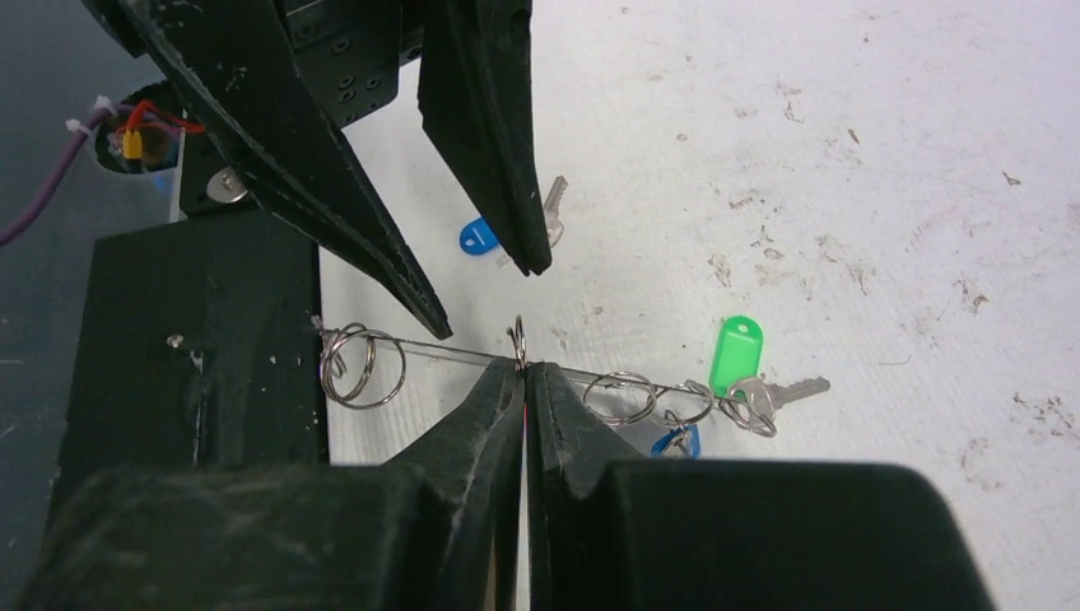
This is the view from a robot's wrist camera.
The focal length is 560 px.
If the green-tagged key located at 736,359 stays put and the blue-tagged key located at 478,241 is nudged sideways toward it, is the blue-tagged key located at 478,241 nudged left or right?
Right.
Trimming the picture from its right side, which would disappear sooner: the blue-tagged key located at 478,241 or the green-tagged key located at 736,359?
The green-tagged key.
Would a line sliding down from the top of the photo reach the blue-tagged key located at 478,241 before the green-tagged key located at 736,359?
Yes.
